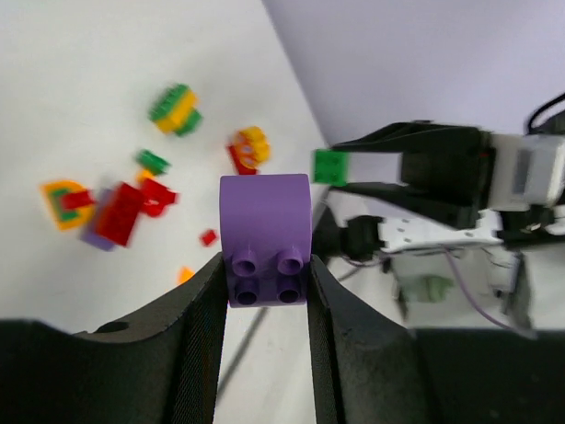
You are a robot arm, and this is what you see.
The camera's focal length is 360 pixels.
> quick check: the spot at pixel (267, 97) or the spot at pixel (434, 148) closer to cam?
The spot at pixel (434, 148) is closest.
> quick check: the spot at pixel (509, 307) or the spot at pixel (252, 339) closer to cam?
The spot at pixel (252, 339) is closest.
> quick check: the spot at pixel (158, 264) or the spot at pixel (14, 141) closer to cam?
The spot at pixel (14, 141) is closest.
> need distance the spot at pixel (8, 37) to the spot at pixel (434, 148)
I need it in cm.
Straight line: 40.7 centimeters.
> what depth is the spot at pixel (8, 37) at
I need it in cm.
Estimated at 34.5 centimeters.
> Compute the norm of the vector from the spot at pixel (14, 141) to the spot at pixel (252, 339). I need it in cm.
Around 40.1 centimeters, point to point.
